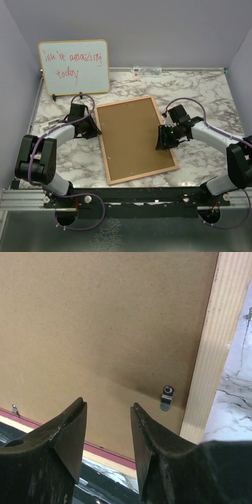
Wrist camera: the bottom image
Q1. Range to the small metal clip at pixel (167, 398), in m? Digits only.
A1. 0.158

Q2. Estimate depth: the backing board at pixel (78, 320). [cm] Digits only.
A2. 15.4

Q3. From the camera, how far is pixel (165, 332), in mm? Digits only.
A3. 133

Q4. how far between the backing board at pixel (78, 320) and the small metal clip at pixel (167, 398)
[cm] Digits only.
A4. 8.9

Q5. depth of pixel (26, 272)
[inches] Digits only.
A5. 5.8

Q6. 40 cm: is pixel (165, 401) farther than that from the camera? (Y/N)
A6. N

